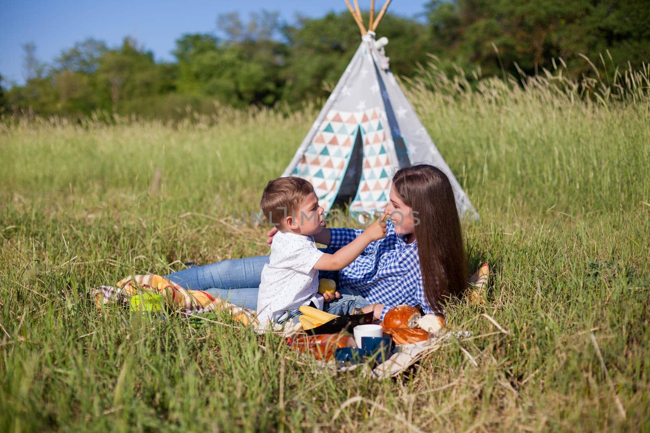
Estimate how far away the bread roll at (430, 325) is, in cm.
226.4
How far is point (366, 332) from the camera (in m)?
2.084
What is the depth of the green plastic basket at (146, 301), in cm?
233.0
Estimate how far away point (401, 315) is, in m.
2.375
